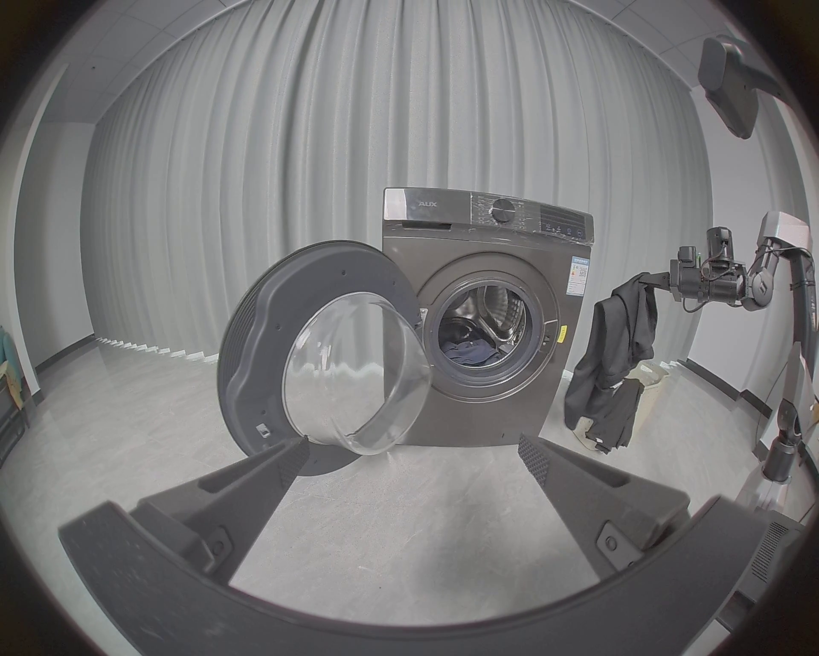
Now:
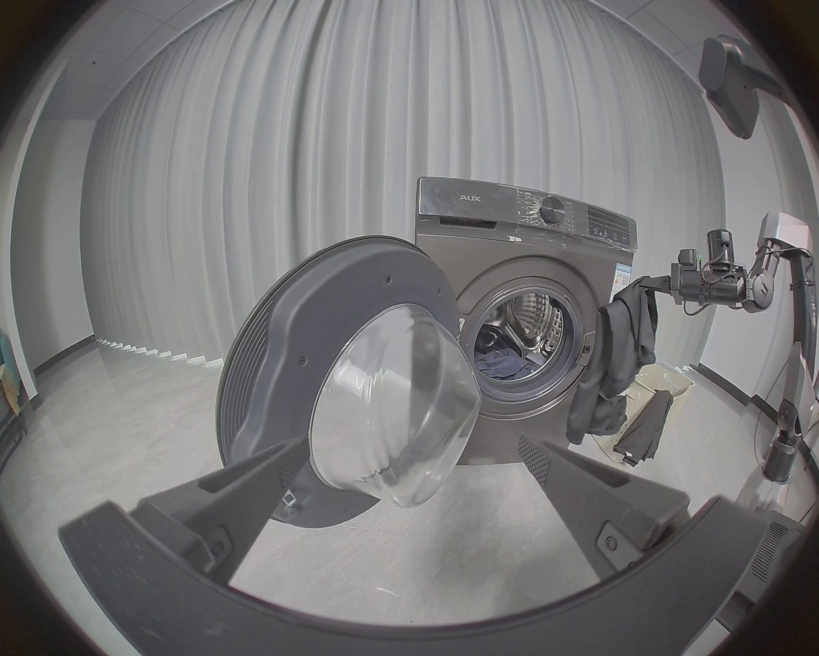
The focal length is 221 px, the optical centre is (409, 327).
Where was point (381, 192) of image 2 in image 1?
[364, 197]
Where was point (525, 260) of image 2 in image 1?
[481, 256]
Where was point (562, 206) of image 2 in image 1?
[513, 207]
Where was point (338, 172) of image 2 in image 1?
[325, 179]
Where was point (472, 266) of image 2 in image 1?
[431, 262]
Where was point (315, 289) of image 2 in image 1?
[287, 279]
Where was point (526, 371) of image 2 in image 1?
[494, 359]
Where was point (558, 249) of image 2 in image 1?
[510, 245]
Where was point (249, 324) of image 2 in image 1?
[243, 302]
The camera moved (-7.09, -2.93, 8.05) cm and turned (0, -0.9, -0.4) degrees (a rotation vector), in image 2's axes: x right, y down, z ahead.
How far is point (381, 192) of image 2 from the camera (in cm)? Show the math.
Same point in image 1: (364, 197)
Lens distortion: too large to triangulate
Estimated depth ≈ 87.6 cm
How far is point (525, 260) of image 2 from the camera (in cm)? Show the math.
Same point in image 1: (481, 256)
Lens distortion: too large to triangulate
Estimated depth ≈ 45.7 cm
